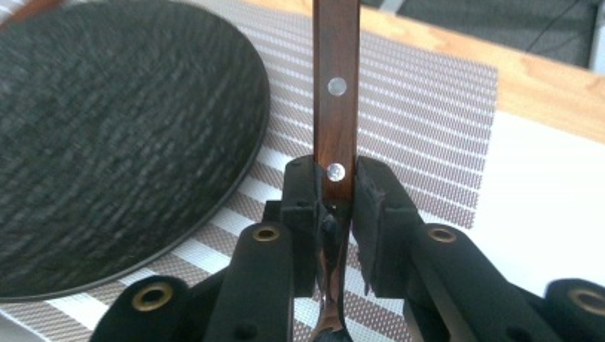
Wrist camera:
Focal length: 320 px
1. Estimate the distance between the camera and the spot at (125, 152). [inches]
7.4 inches
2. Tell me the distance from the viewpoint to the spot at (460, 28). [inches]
47.4 inches
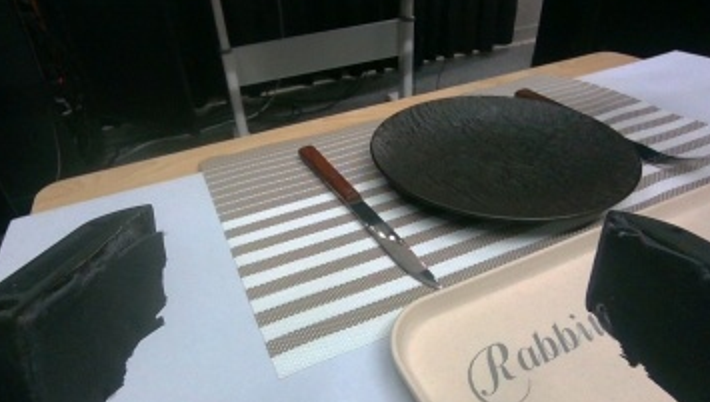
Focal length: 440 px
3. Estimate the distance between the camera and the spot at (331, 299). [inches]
10.4 inches
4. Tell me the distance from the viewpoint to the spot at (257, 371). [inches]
8.9 inches
